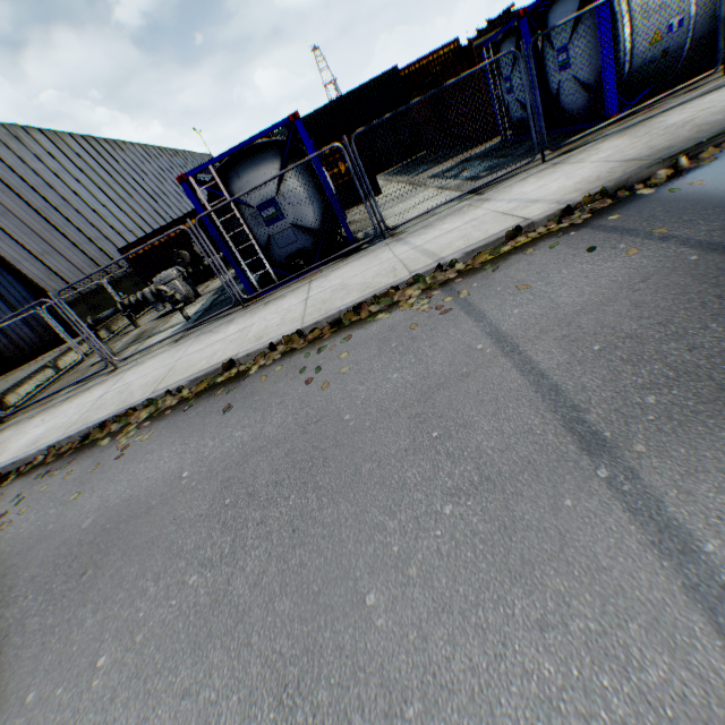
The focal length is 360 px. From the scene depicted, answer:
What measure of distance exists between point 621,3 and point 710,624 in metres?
10.9

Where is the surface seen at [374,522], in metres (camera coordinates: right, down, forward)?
(0.08, 1.05, 2.37)

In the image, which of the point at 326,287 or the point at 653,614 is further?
the point at 326,287

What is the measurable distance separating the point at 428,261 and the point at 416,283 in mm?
515

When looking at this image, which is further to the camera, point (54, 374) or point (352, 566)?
point (54, 374)

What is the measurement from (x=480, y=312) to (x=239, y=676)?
3.67 metres

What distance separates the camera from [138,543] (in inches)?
128

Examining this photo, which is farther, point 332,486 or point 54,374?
point 54,374

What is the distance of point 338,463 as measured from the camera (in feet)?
9.81

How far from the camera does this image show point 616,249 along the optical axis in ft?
12.8

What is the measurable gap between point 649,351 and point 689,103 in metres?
7.51

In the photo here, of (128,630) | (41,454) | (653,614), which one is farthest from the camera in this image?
(41,454)

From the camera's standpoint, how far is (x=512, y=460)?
2.30 metres

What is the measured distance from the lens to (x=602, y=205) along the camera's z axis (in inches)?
198

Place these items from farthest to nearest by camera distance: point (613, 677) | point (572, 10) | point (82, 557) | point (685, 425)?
point (572, 10), point (82, 557), point (685, 425), point (613, 677)

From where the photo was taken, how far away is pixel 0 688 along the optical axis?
2.57m

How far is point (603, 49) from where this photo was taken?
7.62m

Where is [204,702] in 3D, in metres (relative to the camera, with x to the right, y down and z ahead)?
(-0.83, 1.78, 1.90)

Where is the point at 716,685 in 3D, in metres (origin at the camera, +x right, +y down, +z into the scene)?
(1.20, 1.10, 1.23)

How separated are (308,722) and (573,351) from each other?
2862mm

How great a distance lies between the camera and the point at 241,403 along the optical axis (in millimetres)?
4781

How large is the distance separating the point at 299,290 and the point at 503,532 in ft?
22.0

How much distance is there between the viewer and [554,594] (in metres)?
1.64
